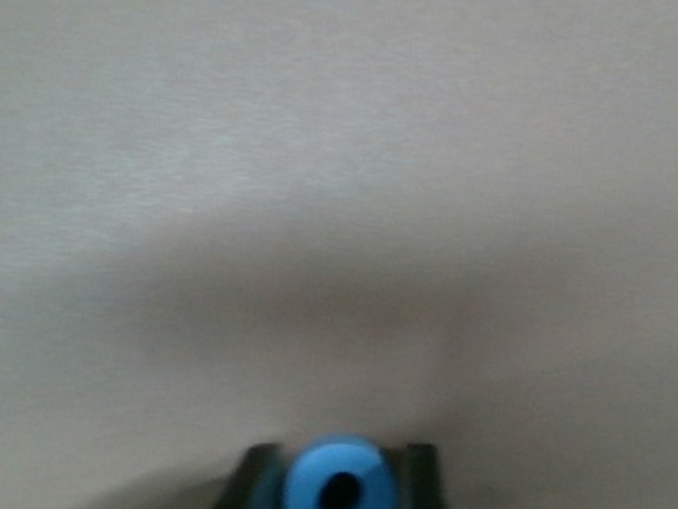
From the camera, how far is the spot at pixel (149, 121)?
around 0.157 meters
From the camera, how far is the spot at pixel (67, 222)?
around 0.157 meters
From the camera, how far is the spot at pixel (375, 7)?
around 0.158 meters
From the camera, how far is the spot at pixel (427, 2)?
around 0.158 meters
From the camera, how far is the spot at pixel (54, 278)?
around 0.158 meters
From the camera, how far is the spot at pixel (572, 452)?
around 0.164 meters
